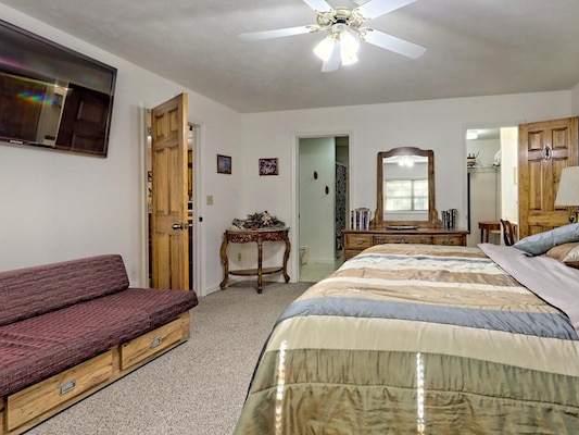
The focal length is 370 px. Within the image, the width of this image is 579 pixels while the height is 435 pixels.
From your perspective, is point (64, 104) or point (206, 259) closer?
point (64, 104)

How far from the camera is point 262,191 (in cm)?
529

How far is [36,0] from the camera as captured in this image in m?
2.44

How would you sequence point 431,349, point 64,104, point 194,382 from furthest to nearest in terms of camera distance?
point 64,104, point 194,382, point 431,349

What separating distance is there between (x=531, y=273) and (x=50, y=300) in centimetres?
270

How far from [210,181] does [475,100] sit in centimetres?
340

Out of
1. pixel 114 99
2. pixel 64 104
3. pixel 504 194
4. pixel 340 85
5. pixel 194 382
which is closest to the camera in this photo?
pixel 194 382

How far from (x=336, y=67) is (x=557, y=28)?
65.8 inches

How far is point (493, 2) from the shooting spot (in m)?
2.27

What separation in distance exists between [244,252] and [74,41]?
314 centimetres

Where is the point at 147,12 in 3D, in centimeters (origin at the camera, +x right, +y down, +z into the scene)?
(-95, -137, 252)

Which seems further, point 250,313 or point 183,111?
point 250,313

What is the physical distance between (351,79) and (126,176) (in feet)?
7.87

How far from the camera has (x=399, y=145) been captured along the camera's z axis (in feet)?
15.4

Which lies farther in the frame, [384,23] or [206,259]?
[206,259]

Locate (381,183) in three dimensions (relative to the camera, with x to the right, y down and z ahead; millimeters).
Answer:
(1211, -447, 4730)

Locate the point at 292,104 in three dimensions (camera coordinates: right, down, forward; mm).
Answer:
(50, -1477, 4826)

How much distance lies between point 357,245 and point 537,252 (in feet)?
7.78

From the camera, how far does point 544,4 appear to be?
228cm

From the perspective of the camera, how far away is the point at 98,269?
2.75m

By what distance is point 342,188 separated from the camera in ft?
23.9

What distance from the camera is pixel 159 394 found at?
2125mm

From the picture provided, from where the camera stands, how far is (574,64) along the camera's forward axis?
129 inches
